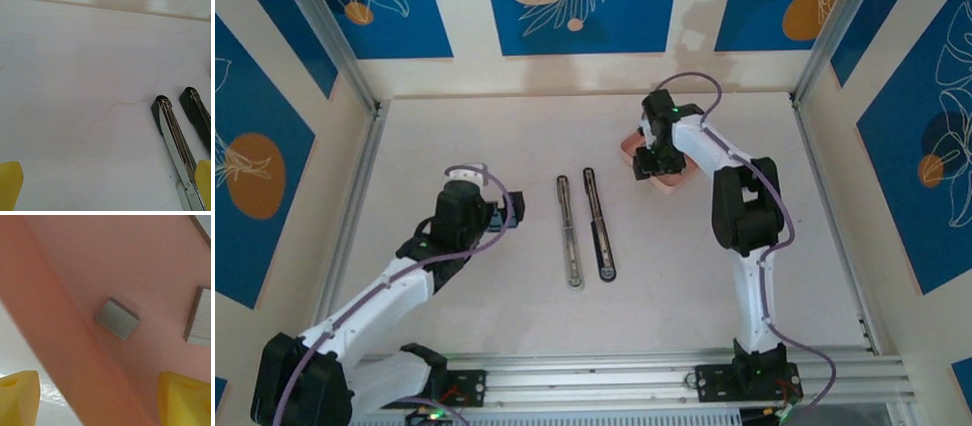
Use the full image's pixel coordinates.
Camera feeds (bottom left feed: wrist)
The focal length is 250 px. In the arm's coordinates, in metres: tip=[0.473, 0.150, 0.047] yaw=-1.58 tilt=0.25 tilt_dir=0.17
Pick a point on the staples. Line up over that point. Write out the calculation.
Staples: at (207, 316)
Spot straight below the gripper: (99, 371)
Error right in the image: about 0.049 m
Error up in the image: about 0.019 m
Image right, in the arm's axes = (cos(yaw), sin(yaw)) = (cos(-1.58), sin(-1.58)) = (-0.009, -1.000)
Image up, in the arm's axes = (-sin(yaw), cos(yaw)) = (1.000, -0.009)
Move = error right * image right + error up * image up = 0.049 * (-0.009, -1.000) + 0.019 * (1.000, -0.009) = (0.019, -0.049) m
New position = tip + move = (0.473, 0.150) + (0.019, -0.049) = (0.492, 0.101) m
Distance to move = sqrt(0.019^2 + (-0.049)^2) = 0.053 m
Already lined up (within 0.02 m)? 0.053 >= 0.02, so no
